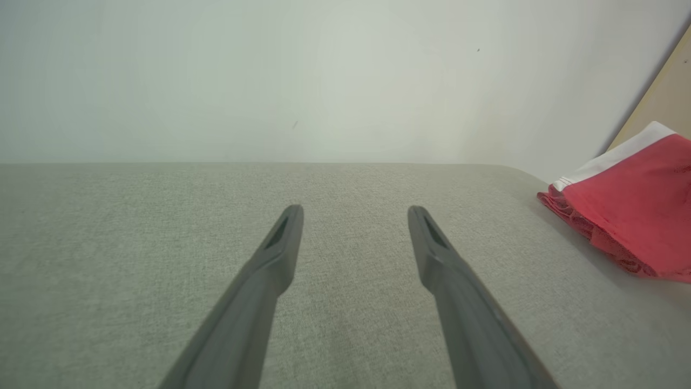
The picture puts point column 568, row 265 at a depth of 0.256 metres.
The camera is separated from point column 554, row 303 by 0.204 metres.
Relative to the camera, point column 149, row 152 sits at a depth of 0.419 metres.
In this image, the depth of point column 175, row 144 is roughly 0.429 metres.
